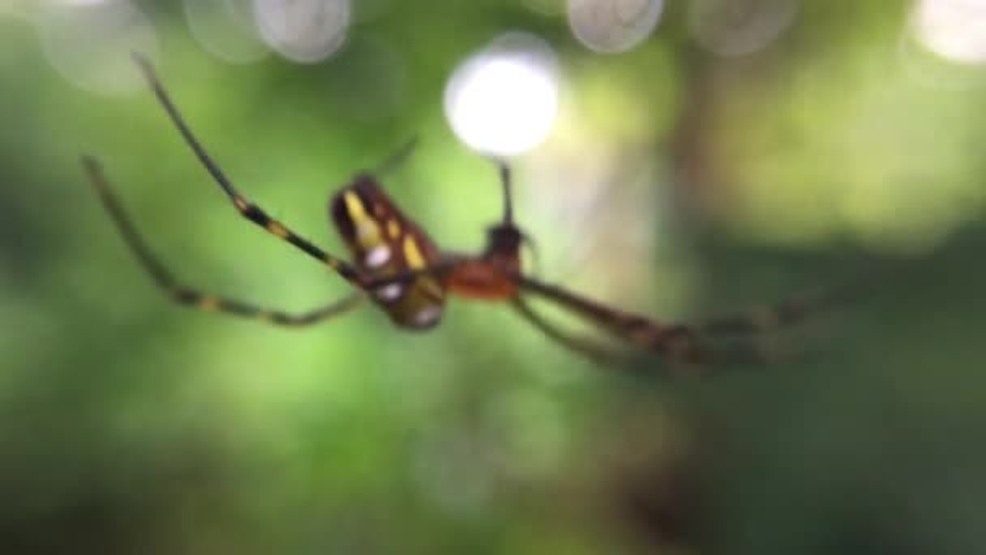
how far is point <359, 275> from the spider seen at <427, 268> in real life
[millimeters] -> 4 mm
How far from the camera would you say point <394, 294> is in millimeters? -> 85 mm
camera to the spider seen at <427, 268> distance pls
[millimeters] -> 85 mm
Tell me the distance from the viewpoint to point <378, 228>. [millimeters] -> 85 mm
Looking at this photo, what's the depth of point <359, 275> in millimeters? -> 83 mm
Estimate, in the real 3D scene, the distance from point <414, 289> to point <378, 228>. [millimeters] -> 4 mm
